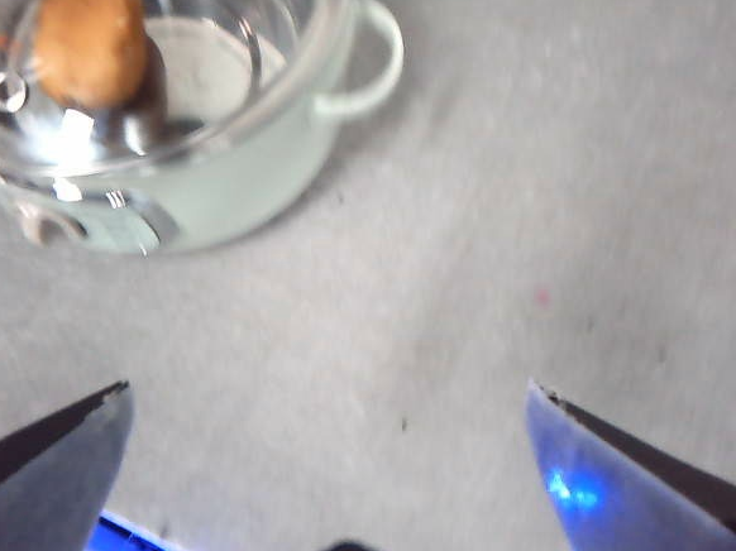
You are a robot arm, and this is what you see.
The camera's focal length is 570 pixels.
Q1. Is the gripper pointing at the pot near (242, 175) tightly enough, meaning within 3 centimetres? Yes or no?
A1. No

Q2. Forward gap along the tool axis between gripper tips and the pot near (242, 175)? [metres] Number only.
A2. 0.192

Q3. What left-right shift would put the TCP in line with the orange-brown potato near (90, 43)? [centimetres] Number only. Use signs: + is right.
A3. -14.0

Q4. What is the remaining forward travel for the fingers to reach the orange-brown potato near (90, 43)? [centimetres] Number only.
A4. 23.4

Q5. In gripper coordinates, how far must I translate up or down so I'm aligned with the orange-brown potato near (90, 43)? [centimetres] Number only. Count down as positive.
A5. -8.4

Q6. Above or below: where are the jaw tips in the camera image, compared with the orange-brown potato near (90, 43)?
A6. Below

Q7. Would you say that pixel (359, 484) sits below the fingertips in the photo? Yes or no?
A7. Yes

